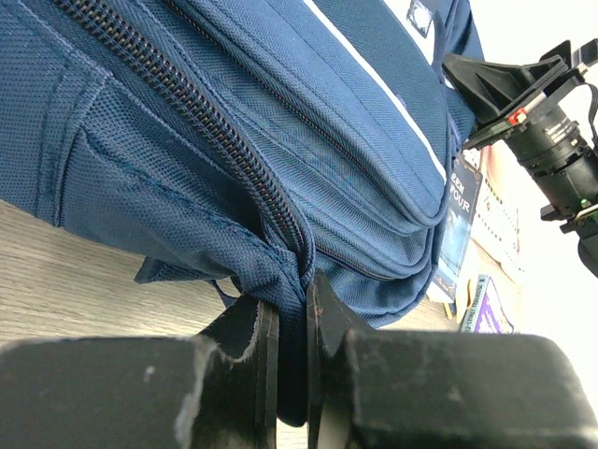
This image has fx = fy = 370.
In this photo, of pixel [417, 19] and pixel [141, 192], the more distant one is pixel [417, 19].
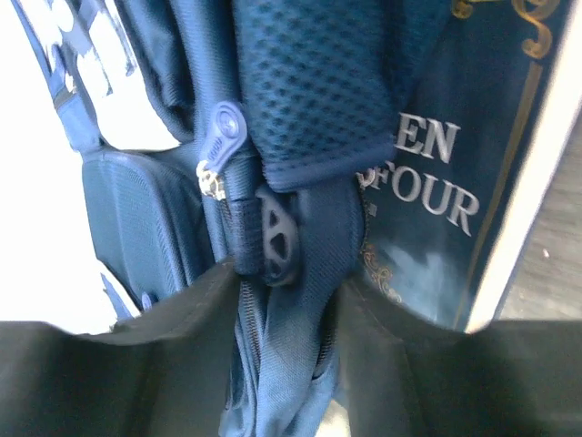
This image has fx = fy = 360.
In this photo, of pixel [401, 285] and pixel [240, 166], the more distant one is pixel [401, 285].
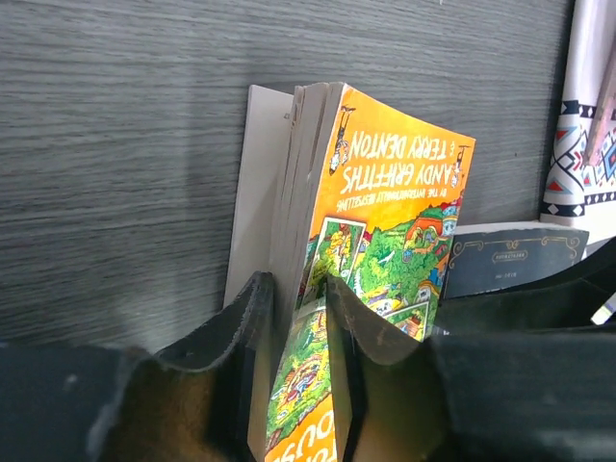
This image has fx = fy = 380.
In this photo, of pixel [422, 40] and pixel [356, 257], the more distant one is pixel [422, 40].
